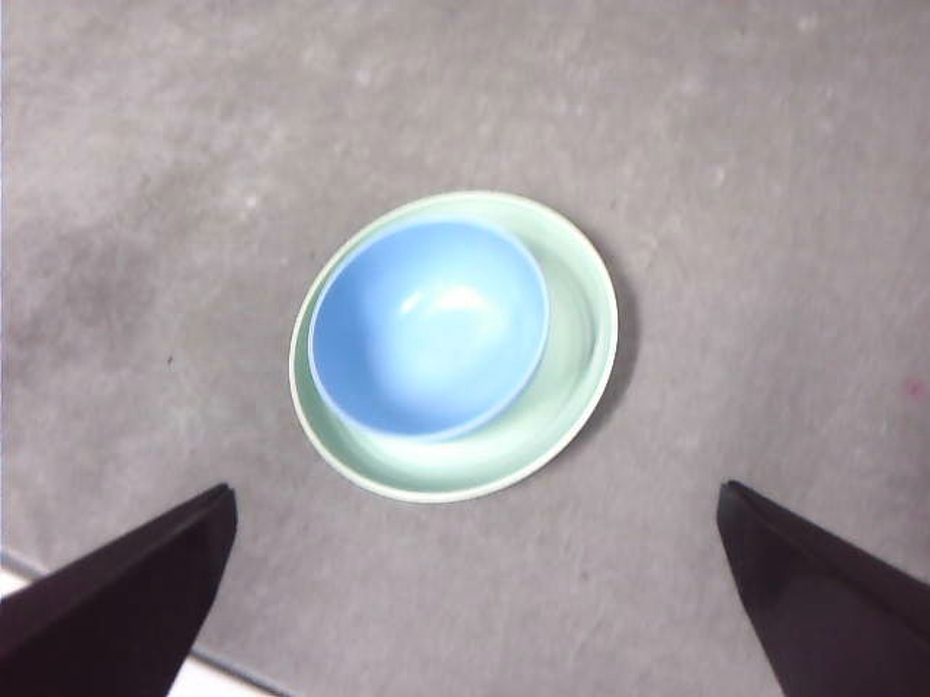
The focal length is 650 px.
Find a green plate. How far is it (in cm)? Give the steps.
Pixel: (470, 465)
Edges: (291, 347), (615, 347)
Size in the image = 615 - 291 = 324 px
Real size ≈ 20.0 cm
Distance from the camera = focal length * real size / size in the image = 650 * 20.0 / 324 = 40.1 cm
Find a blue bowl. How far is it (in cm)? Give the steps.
Pixel: (430, 320)
Edges: (428, 221), (428, 437)
Size in the image = 437 - 221 = 216 px
Real size ≈ 12.9 cm
Distance from the camera = focal length * real size / size in the image = 650 * 12.9 / 216 = 38.8 cm
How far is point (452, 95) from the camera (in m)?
0.496
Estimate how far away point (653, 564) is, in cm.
32.9
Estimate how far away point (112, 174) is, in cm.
55.0
